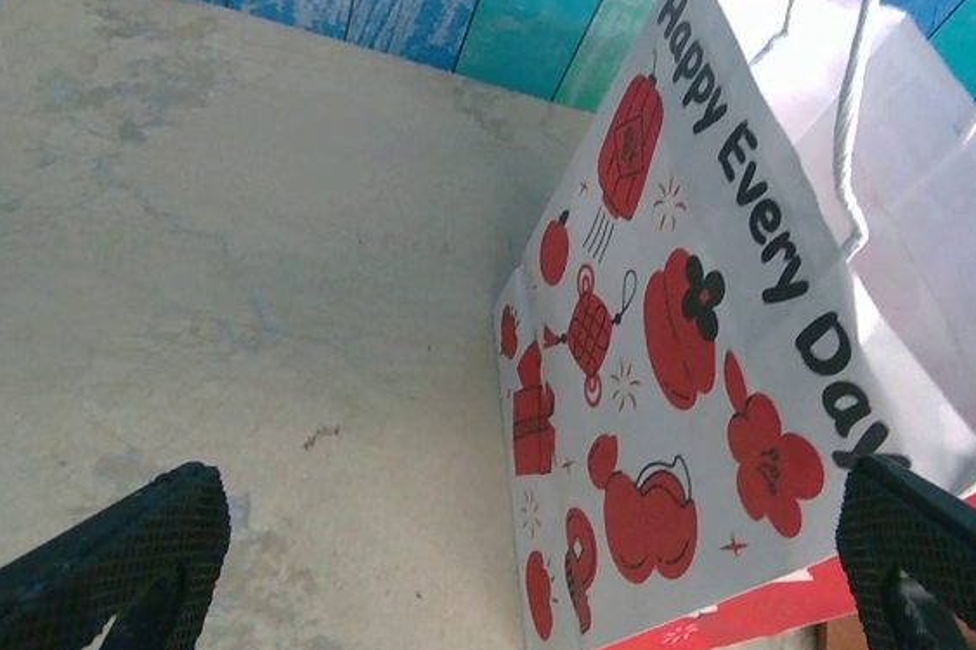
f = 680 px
The distance separating the bag at (716, 354) from the fingertips is 13.9 centimeters.
